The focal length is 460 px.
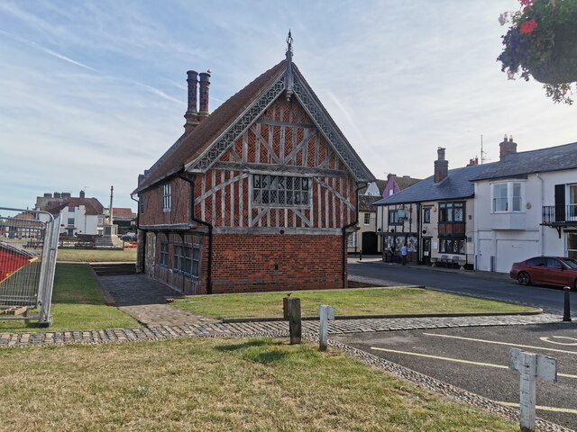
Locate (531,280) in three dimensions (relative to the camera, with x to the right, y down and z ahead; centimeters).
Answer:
(1244, 330, 2331)

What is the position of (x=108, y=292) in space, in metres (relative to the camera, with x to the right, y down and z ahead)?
(-7.05, 3.02, 17.84)

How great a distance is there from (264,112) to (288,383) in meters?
13.6

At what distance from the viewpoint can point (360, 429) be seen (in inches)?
181

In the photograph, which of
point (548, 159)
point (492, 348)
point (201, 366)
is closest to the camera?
point (201, 366)

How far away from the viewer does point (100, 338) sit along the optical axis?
8.47 meters

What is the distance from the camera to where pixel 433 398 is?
5.64 metres

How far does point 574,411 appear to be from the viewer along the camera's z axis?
17.9ft

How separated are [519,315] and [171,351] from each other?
1032 cm

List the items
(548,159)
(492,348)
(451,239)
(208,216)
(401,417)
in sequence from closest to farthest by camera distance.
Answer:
1. (401,417)
2. (492,348)
3. (208,216)
4. (548,159)
5. (451,239)

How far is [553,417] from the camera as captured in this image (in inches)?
207

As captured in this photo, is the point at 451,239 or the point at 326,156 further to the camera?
the point at 451,239

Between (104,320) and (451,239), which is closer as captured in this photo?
(104,320)

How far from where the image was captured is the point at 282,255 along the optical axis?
59.7ft

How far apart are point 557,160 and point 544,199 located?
254cm

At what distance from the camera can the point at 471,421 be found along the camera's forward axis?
4.87 metres

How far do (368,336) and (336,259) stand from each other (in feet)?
32.5

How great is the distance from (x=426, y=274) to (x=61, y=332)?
24235mm

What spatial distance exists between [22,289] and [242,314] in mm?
4902

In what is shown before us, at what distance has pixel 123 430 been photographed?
4.46 metres

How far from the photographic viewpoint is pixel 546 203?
92.1ft

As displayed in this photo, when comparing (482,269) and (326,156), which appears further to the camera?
(482,269)

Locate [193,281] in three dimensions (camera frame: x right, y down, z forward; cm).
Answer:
(-369, 253, 1764)
